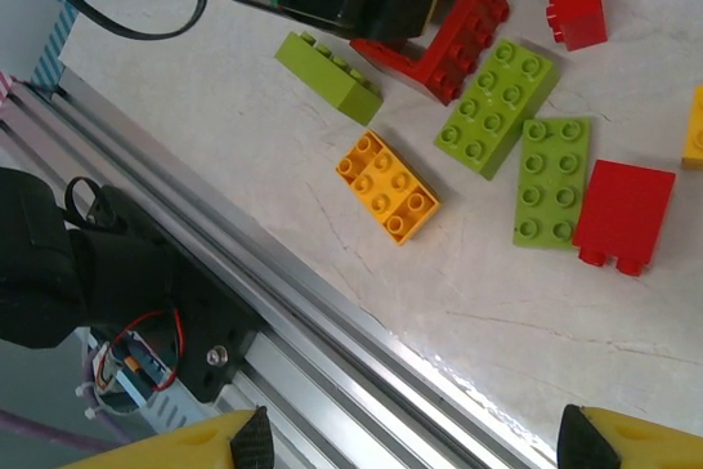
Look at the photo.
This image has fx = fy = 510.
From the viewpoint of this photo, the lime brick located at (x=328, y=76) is 28 centimetres away.
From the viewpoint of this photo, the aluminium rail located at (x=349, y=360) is 29 centimetres away.
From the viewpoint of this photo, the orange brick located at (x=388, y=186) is 27 centimetres away.
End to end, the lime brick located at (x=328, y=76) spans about 7 centimetres.
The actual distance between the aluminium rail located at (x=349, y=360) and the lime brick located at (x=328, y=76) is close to 16 centimetres.
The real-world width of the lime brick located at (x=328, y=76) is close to 2 centimetres.
